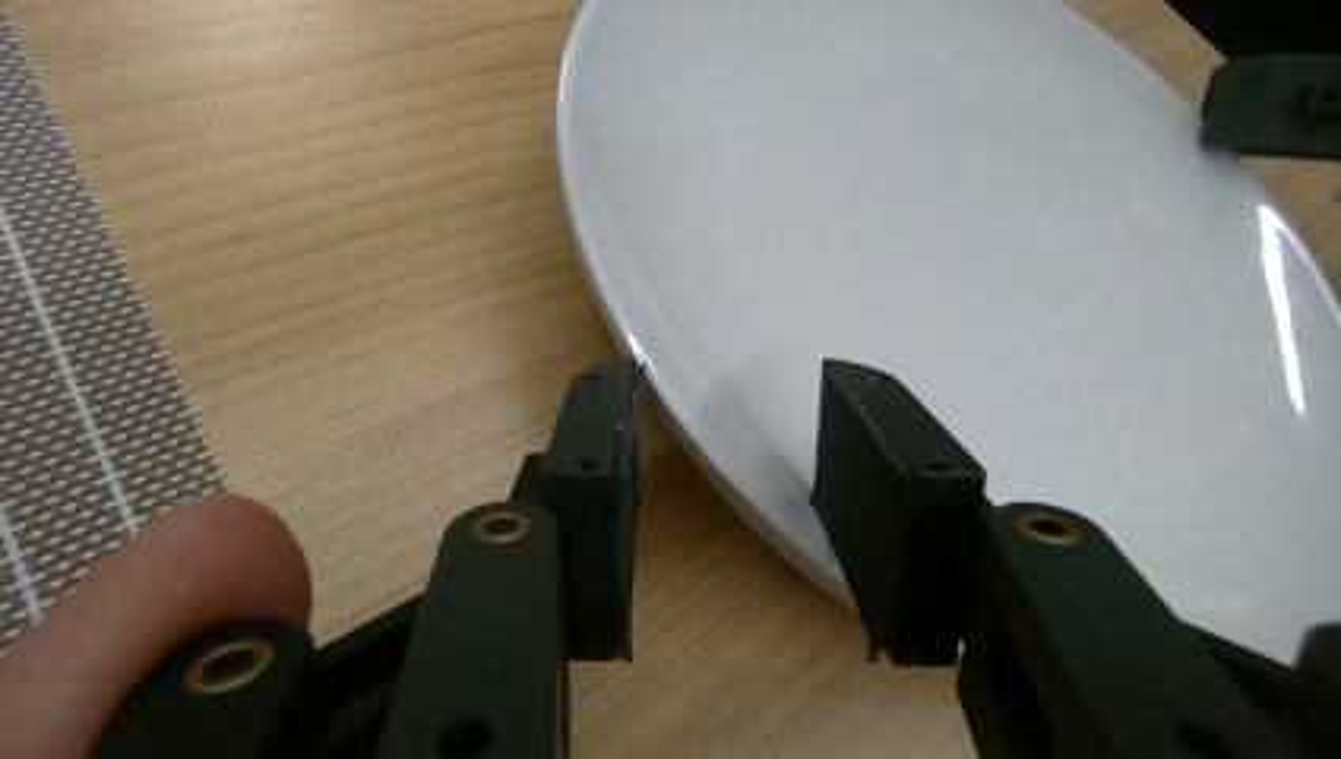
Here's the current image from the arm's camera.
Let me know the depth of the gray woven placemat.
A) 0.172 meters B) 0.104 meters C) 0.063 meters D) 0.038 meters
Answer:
B) 0.104 meters
